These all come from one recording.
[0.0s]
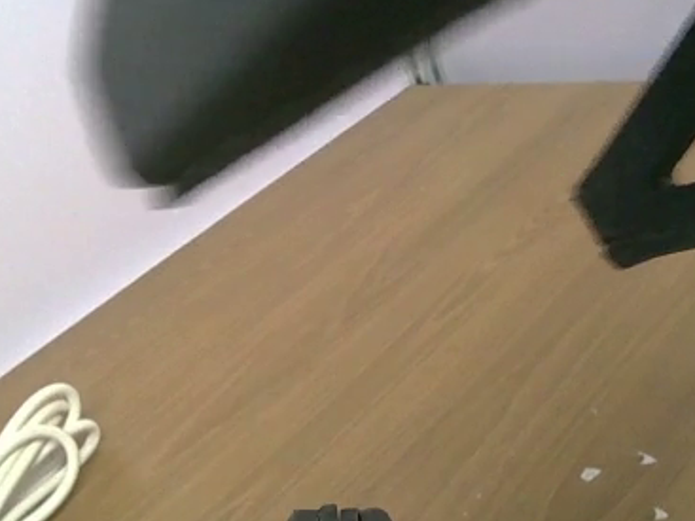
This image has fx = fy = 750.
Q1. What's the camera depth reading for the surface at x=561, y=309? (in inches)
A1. 15.3 in

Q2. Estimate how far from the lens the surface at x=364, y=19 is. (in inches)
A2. 1.6 in

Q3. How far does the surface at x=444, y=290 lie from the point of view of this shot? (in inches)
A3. 17.4 in

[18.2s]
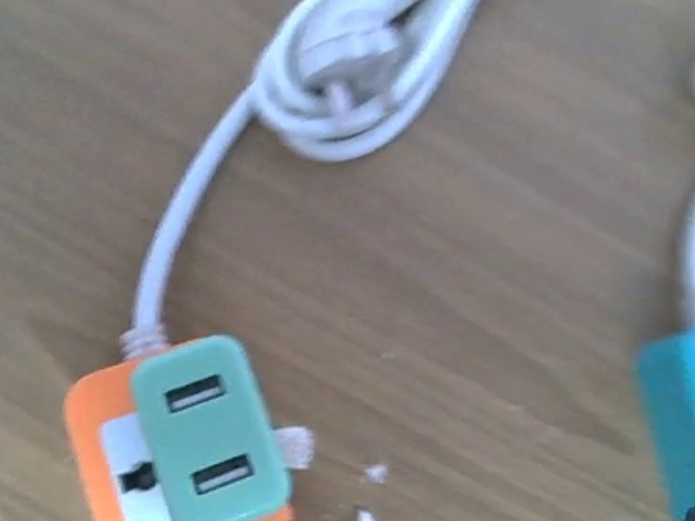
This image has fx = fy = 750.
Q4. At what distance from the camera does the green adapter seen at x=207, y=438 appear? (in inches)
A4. 6.1 in

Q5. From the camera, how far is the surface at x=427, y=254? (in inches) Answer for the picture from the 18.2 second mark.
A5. 10.0 in

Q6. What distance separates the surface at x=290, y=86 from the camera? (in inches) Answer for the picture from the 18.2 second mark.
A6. 9.7 in

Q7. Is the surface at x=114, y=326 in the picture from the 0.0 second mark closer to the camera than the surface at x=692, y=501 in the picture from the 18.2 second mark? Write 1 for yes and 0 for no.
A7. 0

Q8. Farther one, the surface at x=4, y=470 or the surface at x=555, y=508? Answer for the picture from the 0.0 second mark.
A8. the surface at x=4, y=470

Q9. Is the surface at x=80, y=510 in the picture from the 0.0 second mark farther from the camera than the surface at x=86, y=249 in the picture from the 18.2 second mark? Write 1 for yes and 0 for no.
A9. 1

